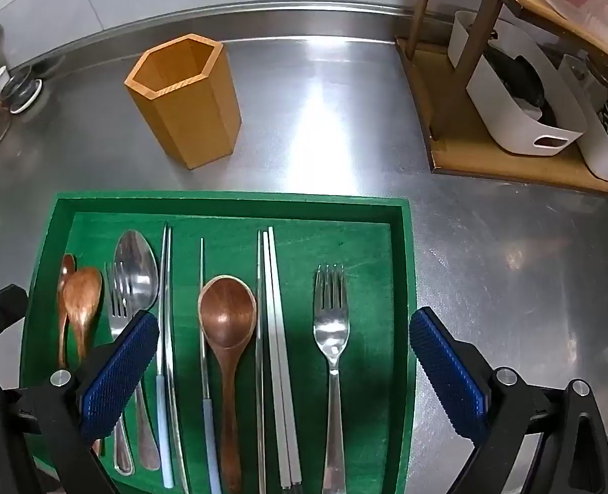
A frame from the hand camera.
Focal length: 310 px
Check whether the camera can see a hexagonal wooden holder. Yes or no?
Answer: Yes
Give an estimate of the distance between the surface at column 277, row 439 and the green tray at pixel column 399, row 249. It may not be in the frame, in which case answer "missing".
Answer: About 166 millimetres
Between the surface at column 356, row 343 and the surface at column 421, row 75, which is at greater depth?
Answer: The surface at column 421, row 75
In this image, which is closer: the wooden shelf rack at pixel column 456, row 135 or the surface at column 348, row 459? It may not be in the frame, in which case answer "missing".
Answer: The surface at column 348, row 459
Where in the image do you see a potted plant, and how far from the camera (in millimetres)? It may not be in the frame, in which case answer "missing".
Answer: missing
Where in the image can you see the metal spoon? It may not be in the frame, in which case answer "missing".
Answer: column 138, row 264
how far is it the surface at column 191, row 164 to the surface at column 154, row 434
Answer: About 245 millimetres
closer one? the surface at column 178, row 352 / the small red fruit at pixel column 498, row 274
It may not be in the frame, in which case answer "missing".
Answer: missing
